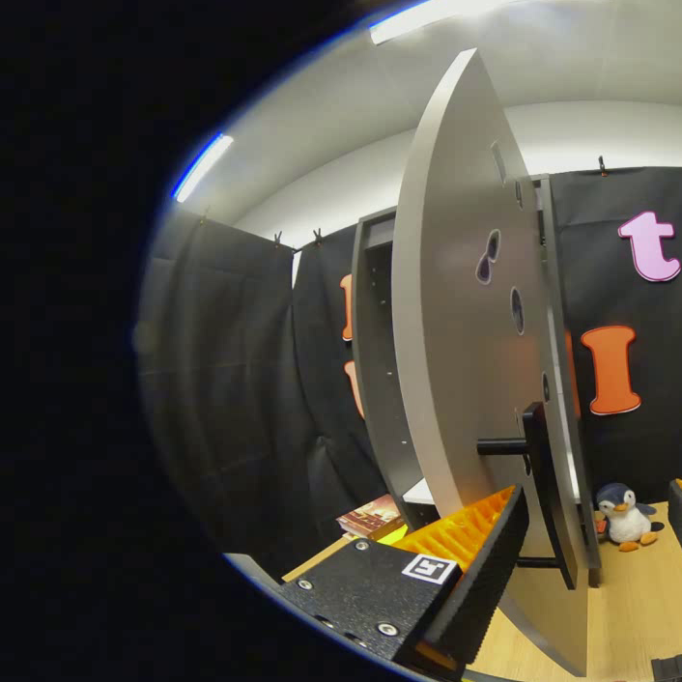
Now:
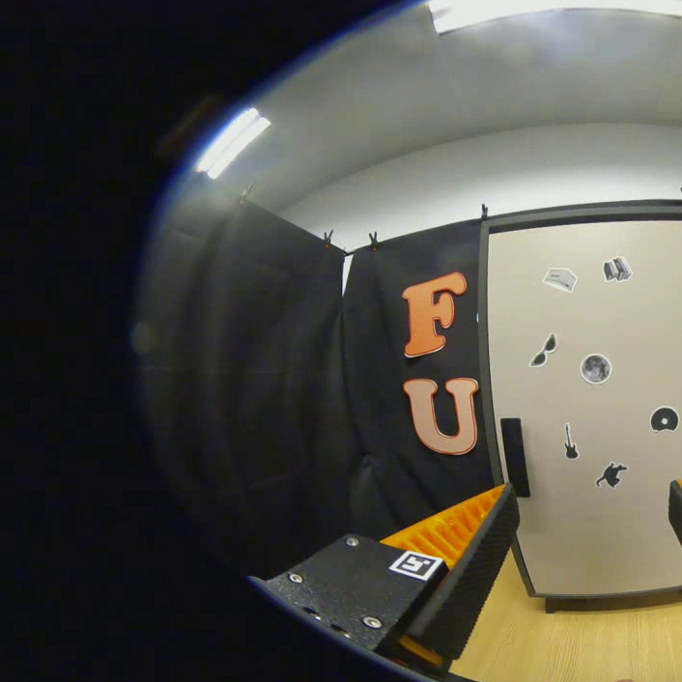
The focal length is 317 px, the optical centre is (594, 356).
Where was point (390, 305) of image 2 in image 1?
[332, 294]
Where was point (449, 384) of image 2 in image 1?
hidden
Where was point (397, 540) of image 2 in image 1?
on the gripper
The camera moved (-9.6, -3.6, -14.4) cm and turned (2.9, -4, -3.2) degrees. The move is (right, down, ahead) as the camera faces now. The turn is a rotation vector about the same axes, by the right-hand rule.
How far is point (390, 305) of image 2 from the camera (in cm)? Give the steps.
Match in image 1: (332, 294)
Lens distortion: too large to triangulate
Depth ~ 107.0 cm
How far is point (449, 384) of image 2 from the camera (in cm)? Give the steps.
Match in image 1: hidden, so can't triangulate
Depth ~ 102.8 cm
